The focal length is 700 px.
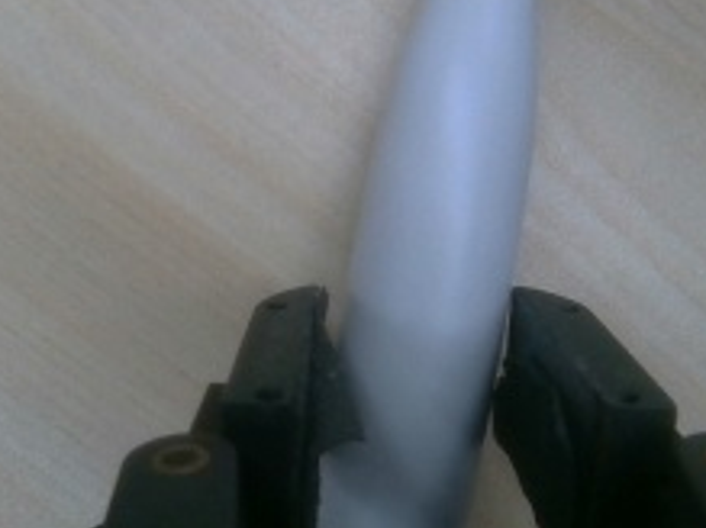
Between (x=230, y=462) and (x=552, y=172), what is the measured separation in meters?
0.08

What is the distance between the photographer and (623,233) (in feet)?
0.41

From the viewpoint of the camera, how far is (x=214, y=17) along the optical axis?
121 millimetres

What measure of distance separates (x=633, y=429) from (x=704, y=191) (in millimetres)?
71

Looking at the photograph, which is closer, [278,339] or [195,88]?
[278,339]

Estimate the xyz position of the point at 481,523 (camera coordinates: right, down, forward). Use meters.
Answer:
(0.023, 0.046, 0.123)

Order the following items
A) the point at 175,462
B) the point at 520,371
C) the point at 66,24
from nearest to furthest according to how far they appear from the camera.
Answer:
the point at 175,462 < the point at 520,371 < the point at 66,24

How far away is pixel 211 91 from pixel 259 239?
0.03m

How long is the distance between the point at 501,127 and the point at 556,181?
0.04m

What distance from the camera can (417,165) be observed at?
8.7cm

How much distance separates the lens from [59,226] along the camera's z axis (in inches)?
4.77

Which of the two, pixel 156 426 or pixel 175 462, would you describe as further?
pixel 156 426

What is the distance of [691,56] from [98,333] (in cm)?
11.4

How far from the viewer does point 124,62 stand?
0.12 metres

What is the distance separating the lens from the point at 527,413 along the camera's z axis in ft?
0.28

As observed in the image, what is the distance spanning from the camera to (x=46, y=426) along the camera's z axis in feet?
0.40

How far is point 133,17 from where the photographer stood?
0.397ft

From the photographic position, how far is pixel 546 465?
0.08 m

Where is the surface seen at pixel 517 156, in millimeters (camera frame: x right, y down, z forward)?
(21, -14, 89)

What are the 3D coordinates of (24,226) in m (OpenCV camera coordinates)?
(-0.057, -0.006, 0.121)

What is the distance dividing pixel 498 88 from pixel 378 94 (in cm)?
3.8

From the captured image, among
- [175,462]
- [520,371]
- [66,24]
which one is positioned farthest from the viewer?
[66,24]

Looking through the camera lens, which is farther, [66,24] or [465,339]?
[66,24]
